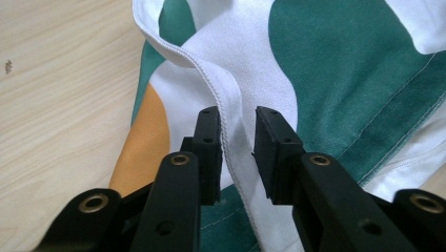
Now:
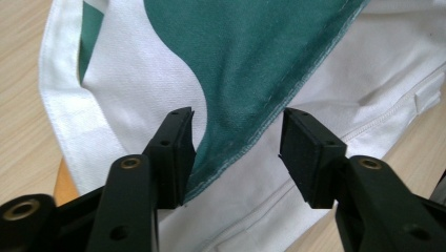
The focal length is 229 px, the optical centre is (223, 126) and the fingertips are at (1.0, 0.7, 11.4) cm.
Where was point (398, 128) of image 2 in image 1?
[433, 168]
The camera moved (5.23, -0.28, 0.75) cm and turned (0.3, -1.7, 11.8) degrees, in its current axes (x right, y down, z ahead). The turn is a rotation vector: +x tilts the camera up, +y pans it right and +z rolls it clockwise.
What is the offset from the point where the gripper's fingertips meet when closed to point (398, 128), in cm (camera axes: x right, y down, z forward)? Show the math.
In image 1: (433, 168)
Lens distortion: small
Without the rotation = (433, 168) rotated by (-0.3, 1.7, -11.8) degrees = (450, 125)
Parallax in x = 450 - 398 = 52 px
Pixels from centre = 450 - 223 = 227 px
Depth = (focal length * move right - pixels from centre * move ahead) / parallax = (229 * 5.23 - 227 * 0.75) / 52 = (1197.67 - 170.25) / 52 = 1027.42 / 52 = 19.8 cm
Right of the camera ≈ 15.3 cm
Down from the camera ≈ 0.2 cm
Offset = (right, down, depth) - fingertips = (15.3, 0.2, 19.8) - (1.0, 0.7, 11.4) = (14.3, -0.5, 8.4) cm
Would the fingertips close on that exact spot? no
